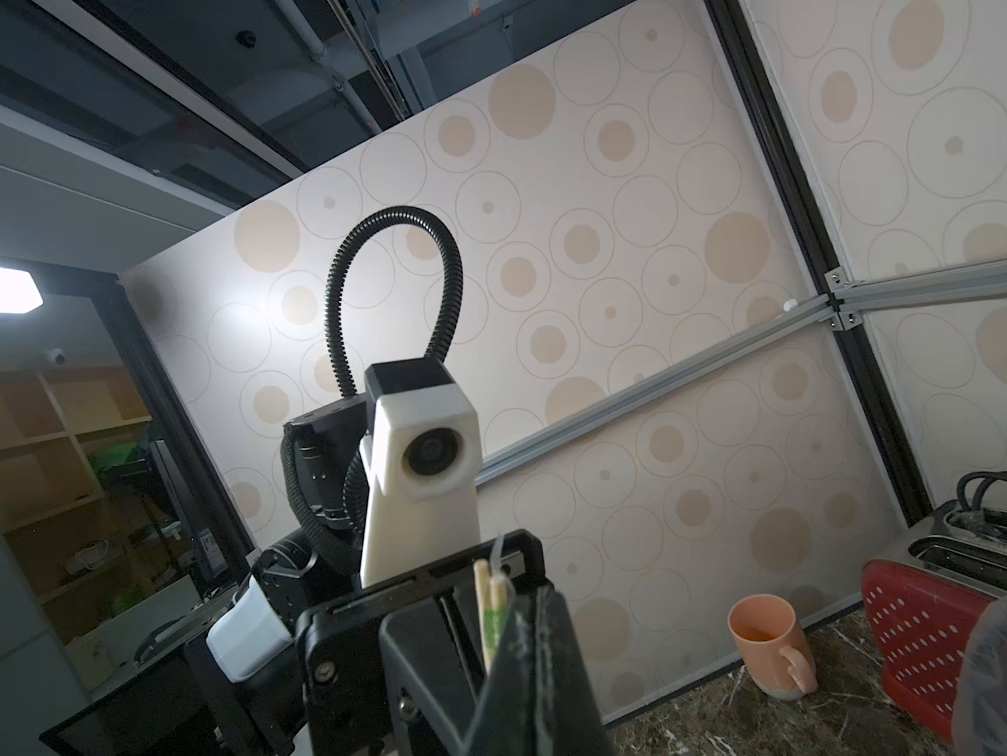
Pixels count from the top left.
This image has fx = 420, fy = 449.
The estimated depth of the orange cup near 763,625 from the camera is 0.616 m.
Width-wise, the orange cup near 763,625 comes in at 0.085 m.
